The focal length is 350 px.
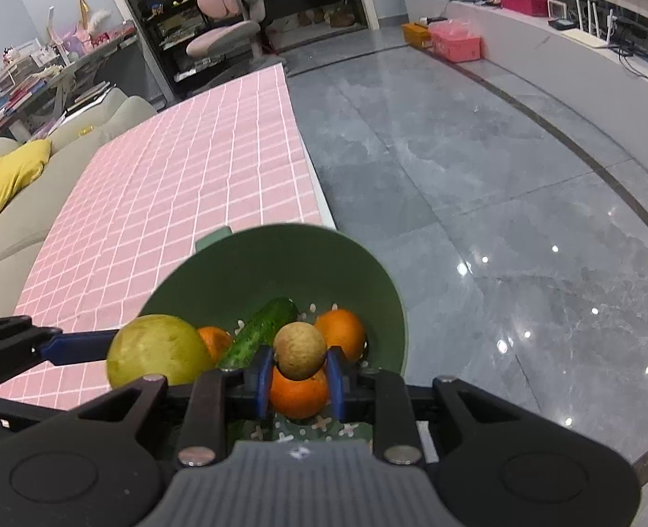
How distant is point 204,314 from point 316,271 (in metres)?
0.10

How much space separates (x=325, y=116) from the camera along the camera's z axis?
1.46 meters

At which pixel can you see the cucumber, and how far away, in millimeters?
(264,330), 252 millimeters

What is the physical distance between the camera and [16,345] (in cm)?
12.1

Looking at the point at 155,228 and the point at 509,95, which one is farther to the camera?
the point at 509,95

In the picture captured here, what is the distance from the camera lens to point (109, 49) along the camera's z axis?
1625 millimetres

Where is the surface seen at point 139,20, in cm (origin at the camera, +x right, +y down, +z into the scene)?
(-134.3, -184.1, 187.4)

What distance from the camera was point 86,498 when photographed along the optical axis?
0.04 m

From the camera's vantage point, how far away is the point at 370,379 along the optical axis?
10.3 centimetres

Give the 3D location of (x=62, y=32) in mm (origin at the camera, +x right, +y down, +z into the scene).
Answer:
(-1954, -1803, 1649)

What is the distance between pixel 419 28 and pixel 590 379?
2131mm

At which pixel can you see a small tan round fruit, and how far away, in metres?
(299,350), 0.134 metres

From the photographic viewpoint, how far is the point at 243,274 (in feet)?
0.92

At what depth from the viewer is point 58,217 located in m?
0.64

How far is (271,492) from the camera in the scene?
0.141 ft

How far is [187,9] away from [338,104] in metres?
1.62

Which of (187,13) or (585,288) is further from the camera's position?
(187,13)

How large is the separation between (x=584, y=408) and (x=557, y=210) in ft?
1.78

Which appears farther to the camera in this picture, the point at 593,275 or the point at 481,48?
the point at 481,48
